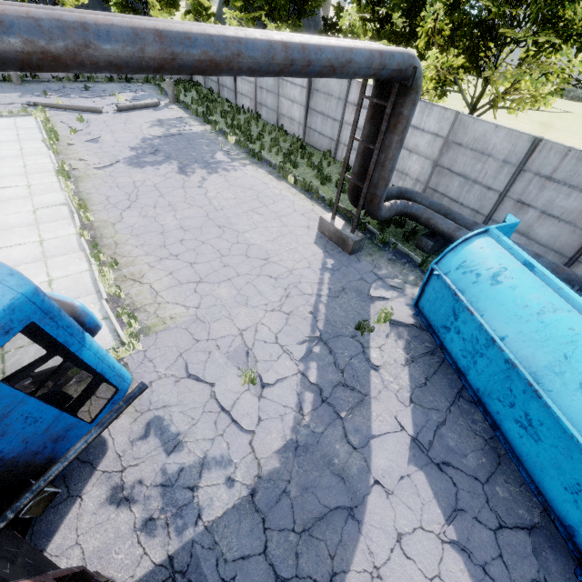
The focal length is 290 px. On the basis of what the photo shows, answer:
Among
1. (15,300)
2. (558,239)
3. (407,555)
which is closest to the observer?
(15,300)

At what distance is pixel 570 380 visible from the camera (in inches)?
165

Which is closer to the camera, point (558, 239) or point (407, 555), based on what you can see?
point (407, 555)

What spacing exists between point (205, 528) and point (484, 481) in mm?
4830

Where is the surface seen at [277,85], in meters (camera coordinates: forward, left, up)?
(18.16, 0.82, 12.85)

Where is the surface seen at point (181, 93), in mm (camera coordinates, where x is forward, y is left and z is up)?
(23484, 8843, 15962)

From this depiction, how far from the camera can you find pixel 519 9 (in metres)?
10.3

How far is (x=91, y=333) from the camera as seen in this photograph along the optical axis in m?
4.50

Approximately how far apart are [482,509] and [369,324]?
4.10 m

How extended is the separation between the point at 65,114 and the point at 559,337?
2397 cm

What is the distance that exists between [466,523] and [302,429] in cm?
297

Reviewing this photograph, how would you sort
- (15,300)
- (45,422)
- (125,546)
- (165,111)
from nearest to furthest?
1. (15,300)
2. (45,422)
3. (125,546)
4. (165,111)

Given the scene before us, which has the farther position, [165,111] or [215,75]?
[165,111]

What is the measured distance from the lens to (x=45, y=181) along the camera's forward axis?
36.6 feet

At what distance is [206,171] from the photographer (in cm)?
1341

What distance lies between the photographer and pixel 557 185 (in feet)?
30.0

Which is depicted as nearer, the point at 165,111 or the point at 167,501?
the point at 167,501

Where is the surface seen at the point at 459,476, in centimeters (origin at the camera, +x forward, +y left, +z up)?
(524, -304, -335)

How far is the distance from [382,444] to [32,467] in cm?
542

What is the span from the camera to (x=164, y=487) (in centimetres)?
465

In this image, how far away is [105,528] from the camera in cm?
422

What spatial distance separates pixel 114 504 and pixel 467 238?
8033 millimetres

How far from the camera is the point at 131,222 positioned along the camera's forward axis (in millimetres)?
9828
